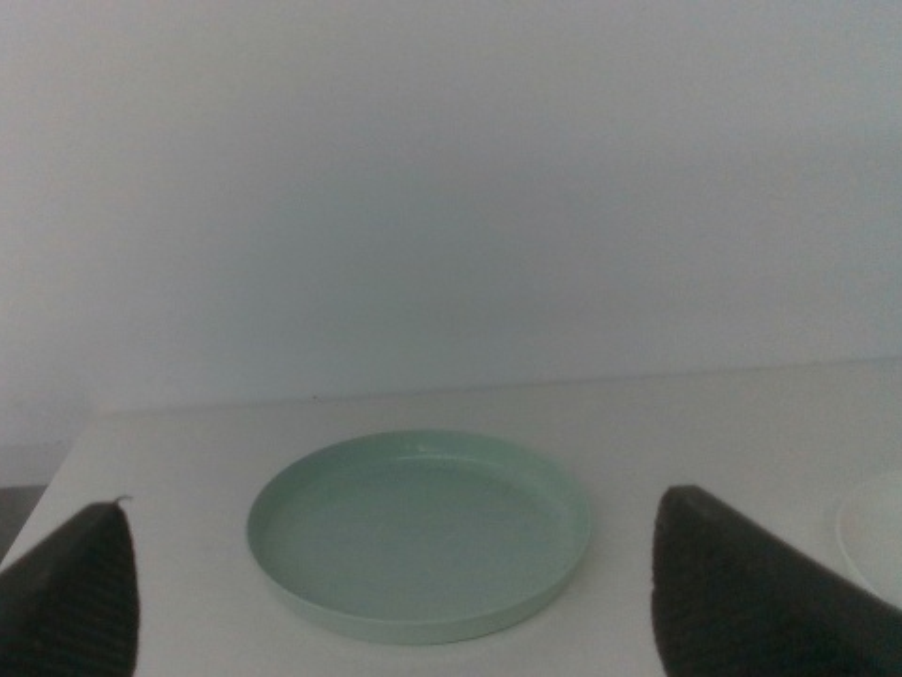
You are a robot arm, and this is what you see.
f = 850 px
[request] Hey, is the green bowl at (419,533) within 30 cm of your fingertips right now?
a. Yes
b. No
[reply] b.
